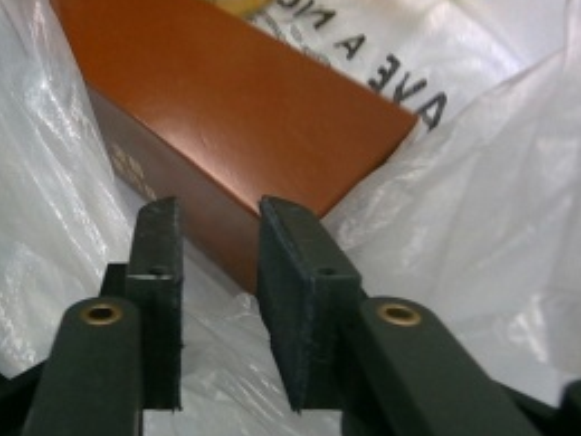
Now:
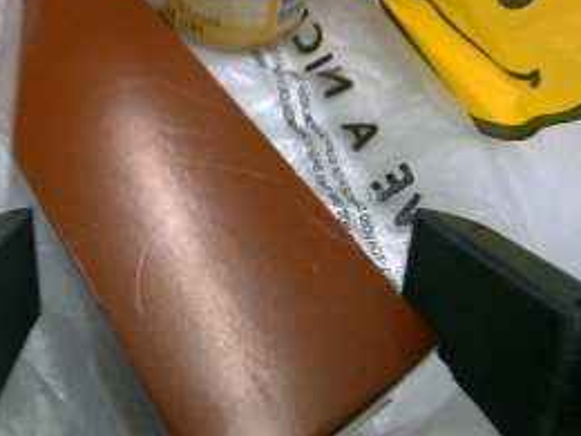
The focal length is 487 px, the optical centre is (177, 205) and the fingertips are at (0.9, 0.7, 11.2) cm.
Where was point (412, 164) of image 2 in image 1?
[397, 51]
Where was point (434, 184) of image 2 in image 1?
[418, 58]
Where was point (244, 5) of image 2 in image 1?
out of view
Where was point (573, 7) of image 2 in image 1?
out of view
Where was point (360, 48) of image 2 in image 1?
out of view
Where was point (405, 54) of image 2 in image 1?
out of view
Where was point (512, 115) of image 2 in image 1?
out of view
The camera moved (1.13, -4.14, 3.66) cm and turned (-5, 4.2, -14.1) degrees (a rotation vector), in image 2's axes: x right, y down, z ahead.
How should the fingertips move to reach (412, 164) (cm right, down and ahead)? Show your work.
In image 1: (397, 51)
Lens distortion: small
Corrected for the turn = (397, 51) rotated by (5, -4.2, 14.1) degrees = (396, 64)
Disparity in y = 64 - 164 = -100 px
Pixels from centre = 64 - 205 = -141 px
Depth = (focal length * move down - pixels from centre * move ahead) / disparity = (487 * (-4.14) - (-141) * 3.66) / (-100) = (-2016.18 - (-516.06)) / (-100) = -1500.12 / (-100) = 15.0 cm
Right of the camera = (x - centre x) * depth / focal length = (412 - 177) * 15.0 / 487 = 7.2 cm
Down from the camera = (y - centre y) * depth / focal length = (164 - 205) * 15.0 / 487 = -1.3 cm
Offset = (right, down, depth) - fingertips = (7.2, -1.3, 15.0) - (0.9, 0.7, 11.2) = (6.3, -2.0, 3.8) cm
Would the fingertips close on that exact spot? no
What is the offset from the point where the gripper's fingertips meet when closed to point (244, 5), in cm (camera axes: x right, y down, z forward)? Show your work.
In image 1: out of view, so can't triangulate
Estimated depth: about 16.9 cm
Right of the camera = (x - centre x) * depth / focal length = (244 - 177) * 16.9 / 487 = 2.3 cm
Down from the camera = (y - centre y) * depth / focal length = (5 - 205) * 16.9 / 487 = -6.9 cm
Offset = (right, down, depth) - fingertips = (2.3, -6.9, 16.9) - (0.9, 0.7, 11.2) = (1.4, -7.6, 5.7) cm
Would the fingertips close on that exact spot? no
